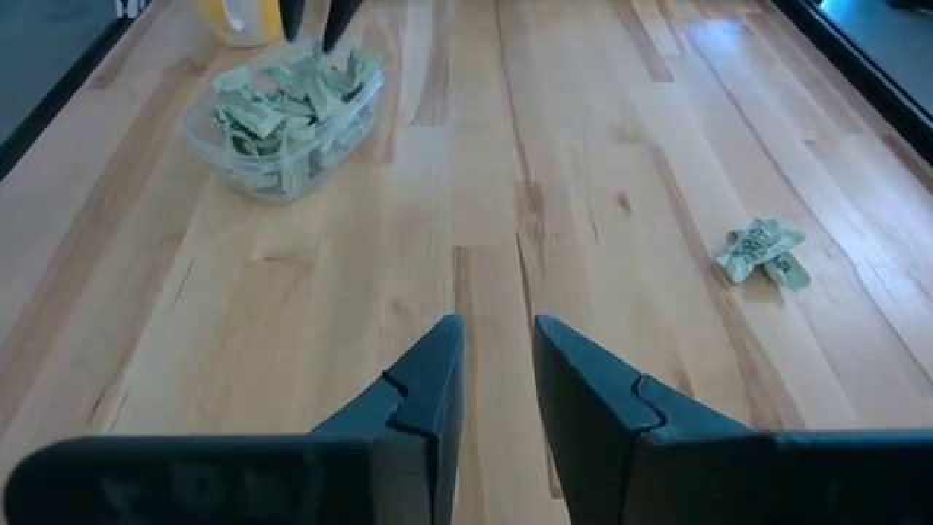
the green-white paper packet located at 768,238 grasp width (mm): 25
